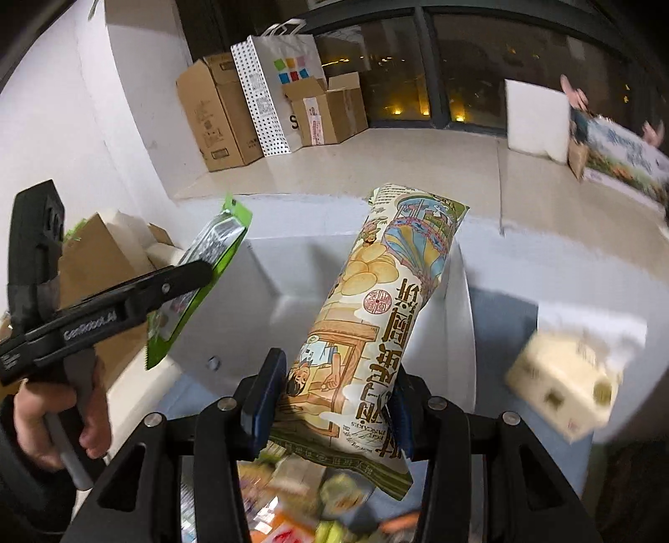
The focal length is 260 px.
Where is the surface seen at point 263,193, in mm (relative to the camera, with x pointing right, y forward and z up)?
(-128, 464, 185)

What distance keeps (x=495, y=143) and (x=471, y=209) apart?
411 mm

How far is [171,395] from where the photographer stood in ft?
1.06

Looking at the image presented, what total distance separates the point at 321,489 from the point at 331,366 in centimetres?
18.4

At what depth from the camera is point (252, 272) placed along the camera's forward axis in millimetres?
379

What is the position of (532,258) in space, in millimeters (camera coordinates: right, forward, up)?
(262, 254, 39)

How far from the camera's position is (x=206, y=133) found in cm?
65.5

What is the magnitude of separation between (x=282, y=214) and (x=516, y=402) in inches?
18.77

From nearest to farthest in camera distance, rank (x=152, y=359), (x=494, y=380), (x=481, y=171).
(x=152, y=359), (x=494, y=380), (x=481, y=171)

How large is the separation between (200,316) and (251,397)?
239mm

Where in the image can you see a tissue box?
[564, 388]

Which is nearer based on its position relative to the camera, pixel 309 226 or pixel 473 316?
pixel 473 316

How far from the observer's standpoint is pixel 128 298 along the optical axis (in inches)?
3.87

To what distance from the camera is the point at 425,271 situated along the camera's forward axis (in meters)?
0.12

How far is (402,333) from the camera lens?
10.0 cm

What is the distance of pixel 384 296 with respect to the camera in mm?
104

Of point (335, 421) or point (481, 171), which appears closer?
point (335, 421)

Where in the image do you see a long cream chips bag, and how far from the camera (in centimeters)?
(376, 301), 10.3 centimeters

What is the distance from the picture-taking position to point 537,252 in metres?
0.24

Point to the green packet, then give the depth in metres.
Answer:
(218, 237), 0.168 metres
